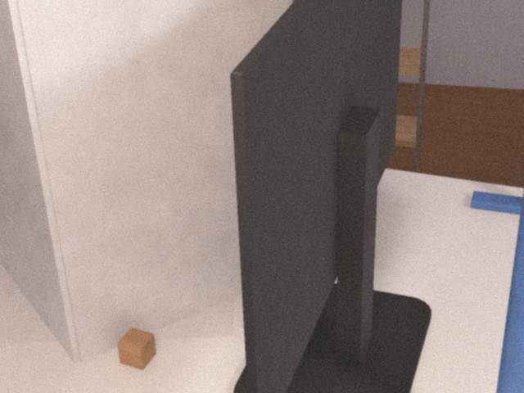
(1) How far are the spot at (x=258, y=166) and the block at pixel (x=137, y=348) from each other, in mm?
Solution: They're about 413 mm apart.
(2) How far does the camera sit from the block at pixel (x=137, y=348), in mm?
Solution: 950 mm, roughly.
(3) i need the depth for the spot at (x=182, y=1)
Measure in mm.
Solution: Depth: 857 mm.
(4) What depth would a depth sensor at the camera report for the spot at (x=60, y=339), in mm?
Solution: 992 mm.
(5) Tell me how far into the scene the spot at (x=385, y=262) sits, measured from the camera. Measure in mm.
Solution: Close to 1114 mm.
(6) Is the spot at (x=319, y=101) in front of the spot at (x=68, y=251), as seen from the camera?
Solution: yes
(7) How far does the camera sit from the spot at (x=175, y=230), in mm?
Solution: About 971 mm.
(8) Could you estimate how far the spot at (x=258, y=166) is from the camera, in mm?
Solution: Looks like 599 mm.
